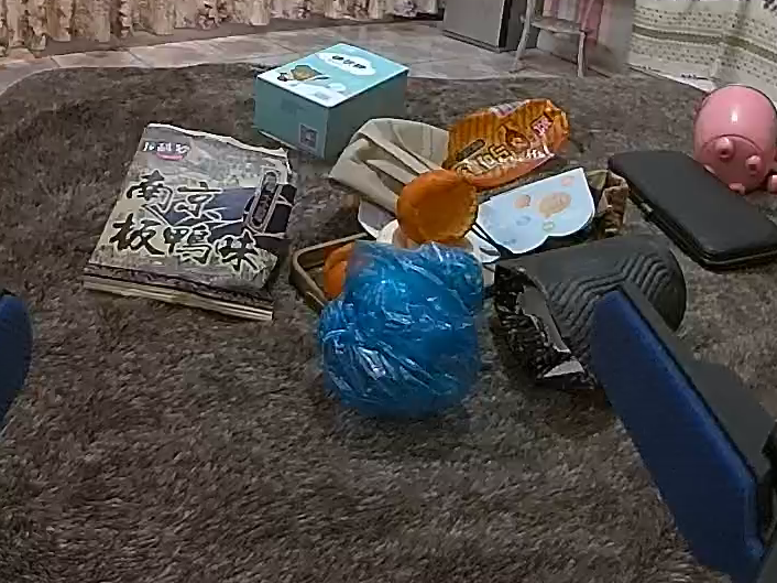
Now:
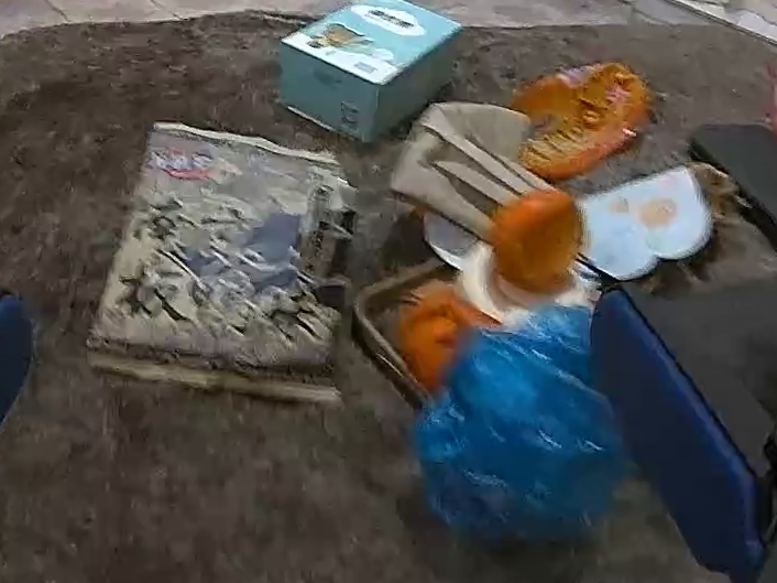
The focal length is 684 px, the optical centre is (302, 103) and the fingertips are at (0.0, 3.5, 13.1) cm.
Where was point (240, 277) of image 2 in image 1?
[203, 227]
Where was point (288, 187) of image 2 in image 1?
[247, 170]
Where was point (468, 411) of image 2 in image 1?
[355, 303]
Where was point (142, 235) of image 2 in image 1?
[132, 195]
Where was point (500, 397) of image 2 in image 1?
[379, 291]
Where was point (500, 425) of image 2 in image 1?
[378, 311]
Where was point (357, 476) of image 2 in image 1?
[279, 369]
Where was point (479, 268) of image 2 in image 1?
[390, 233]
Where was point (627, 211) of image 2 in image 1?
[529, 204]
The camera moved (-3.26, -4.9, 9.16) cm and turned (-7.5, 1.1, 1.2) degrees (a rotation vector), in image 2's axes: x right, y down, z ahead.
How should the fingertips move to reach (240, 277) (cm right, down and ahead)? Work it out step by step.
In image 1: (203, 227)
Lens distortion: small
Corrected for the turn = (203, 227) rotated by (7.5, -1.1, -1.2) degrees = (193, 139)
Parallax in y = 139 - 277 = -138 px
Pixels from centre = 139 - 103 = 36 px
Depth = (focal length * move down - pixels from centre * move ahead) / parallax = (684 * (-4.9) - 36 * 9.16) / (-138) = (-3351.6 - 329.76) / (-138) = -3681.36 / (-138) = 26.7 cm
Right of the camera = (x - centre x) * depth / focal length = (240 - 302) * 26.7 / 684 = -2.4 cm
Down from the camera = (y - centre y) * depth / focal length = (277 - 103) * 26.7 / 684 = 6.8 cm
Offset = (right, down, depth) - fingertips = (-2.4, 6.8, 26.7) - (0.0, 3.5, 13.1) = (-2.4, 3.3, 13.6) cm
Would the fingertips close on that exact spot? no
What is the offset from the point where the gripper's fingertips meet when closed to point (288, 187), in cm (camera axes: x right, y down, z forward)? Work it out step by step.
In image 1: (247, 170)
Lens distortion: small
Corrected for the turn = (247, 170) rotated by (7.5, -1.1, -1.2) degrees = (234, 82)
Parallax in y = 82 - 187 = -105 px
Pixels from centre = 82 - 103 = -21 px
Depth = (focal length * move down - pixels from centre * move ahead) / parallax = (684 * (-4.9) - (-21) * 9.16) / (-105) = (-3351.6 - (-192.36)) / (-105) = -3159.24 / (-105) = 30.1 cm
Right of the camera = (x - centre x) * depth / focal length = (288 - 302) * 30.1 / 684 = -0.6 cm
Down from the camera = (y - centre y) * depth / focal length = (187 - 103) * 30.1 / 684 = 3.7 cm
Offset = (right, down, depth) - fingertips = (-0.6, 3.7, 30.1) - (0.0, 3.5, 13.1) = (-0.6, 0.2, 17.0) cm
Would the fingertips close on that exact spot? no
